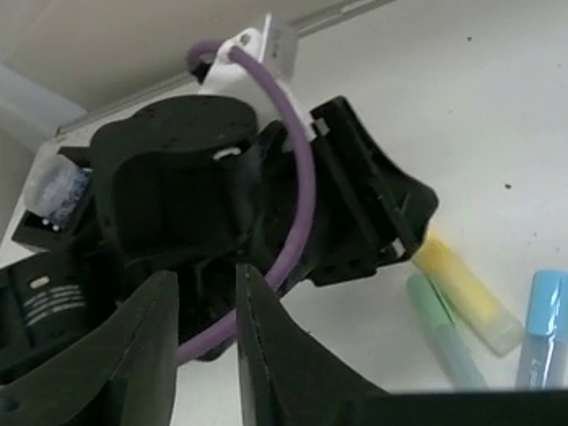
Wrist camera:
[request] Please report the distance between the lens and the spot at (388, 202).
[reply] roughly 352 millimetres
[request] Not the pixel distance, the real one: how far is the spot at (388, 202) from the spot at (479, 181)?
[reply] roughly 166 millimetres
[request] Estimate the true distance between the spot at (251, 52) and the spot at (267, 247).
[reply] roughly 105 millimetres
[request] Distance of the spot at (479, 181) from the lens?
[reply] roughly 491 millimetres
